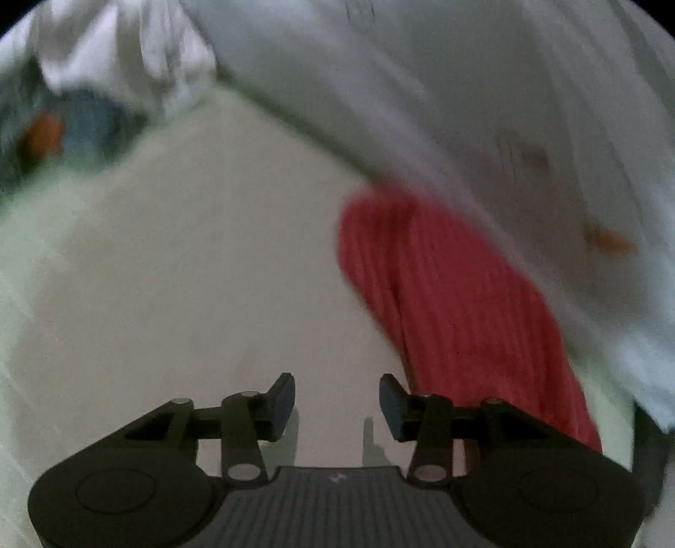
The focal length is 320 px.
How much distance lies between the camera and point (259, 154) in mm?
275

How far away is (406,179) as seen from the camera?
13.28 inches

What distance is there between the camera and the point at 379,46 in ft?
0.77

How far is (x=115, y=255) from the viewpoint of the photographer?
18.3cm

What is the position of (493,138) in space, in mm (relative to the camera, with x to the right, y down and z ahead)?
(152, -171, 262)

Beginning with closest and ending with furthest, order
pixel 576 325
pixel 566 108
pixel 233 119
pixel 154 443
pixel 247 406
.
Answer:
1. pixel 154 443
2. pixel 247 406
3. pixel 566 108
4. pixel 233 119
5. pixel 576 325

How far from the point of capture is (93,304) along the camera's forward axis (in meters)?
0.16

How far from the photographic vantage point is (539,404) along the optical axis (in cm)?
22.6

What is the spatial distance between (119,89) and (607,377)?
0.69 meters

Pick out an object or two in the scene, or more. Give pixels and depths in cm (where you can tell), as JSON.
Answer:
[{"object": "red ribbed knit garment", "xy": [456, 304]}, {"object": "white cloth", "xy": [464, 106], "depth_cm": 25.0}, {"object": "pale green mat", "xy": [190, 253], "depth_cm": 20.9}]

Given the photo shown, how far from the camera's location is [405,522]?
0.152ft

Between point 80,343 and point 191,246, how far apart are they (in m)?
0.11

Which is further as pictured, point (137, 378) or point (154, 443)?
point (137, 378)

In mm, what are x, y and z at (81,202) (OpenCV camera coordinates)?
(-212, -86, 182)

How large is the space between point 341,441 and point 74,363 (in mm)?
184

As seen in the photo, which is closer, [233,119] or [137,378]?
[137,378]

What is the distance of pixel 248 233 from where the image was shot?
0.23 meters

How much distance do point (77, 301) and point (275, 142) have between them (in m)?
0.24
